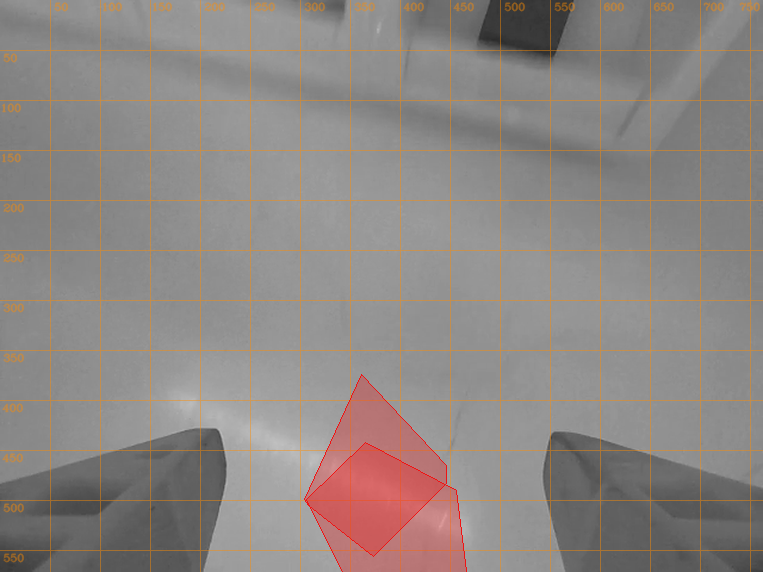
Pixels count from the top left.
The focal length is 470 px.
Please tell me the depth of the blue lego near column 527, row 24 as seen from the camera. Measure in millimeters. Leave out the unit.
186

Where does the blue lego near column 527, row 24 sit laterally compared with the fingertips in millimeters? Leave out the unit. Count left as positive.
-57

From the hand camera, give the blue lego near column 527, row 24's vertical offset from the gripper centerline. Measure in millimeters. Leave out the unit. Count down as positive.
-82

